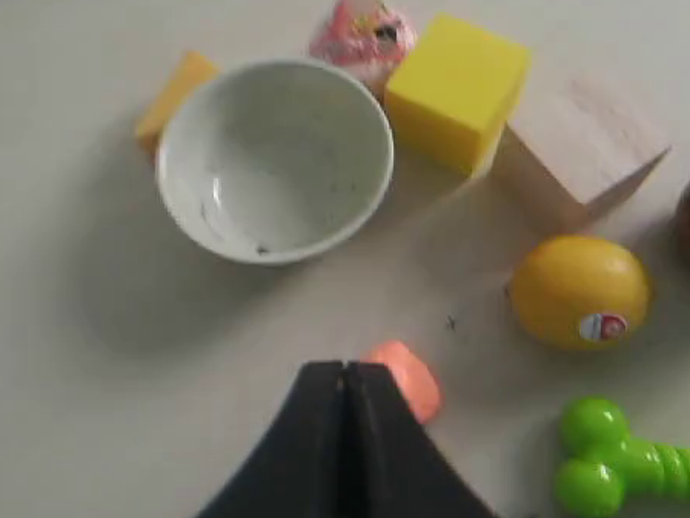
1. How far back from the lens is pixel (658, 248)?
42.8 cm
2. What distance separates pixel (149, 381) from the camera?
41.9 cm
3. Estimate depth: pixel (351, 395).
10.4 cm
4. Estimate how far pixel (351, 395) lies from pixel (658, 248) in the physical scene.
36.9 cm
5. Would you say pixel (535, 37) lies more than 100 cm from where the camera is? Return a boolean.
false
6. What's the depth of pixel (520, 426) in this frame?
39.7 cm
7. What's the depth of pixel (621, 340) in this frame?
37.8 cm
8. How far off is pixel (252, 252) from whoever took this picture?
41.1 cm
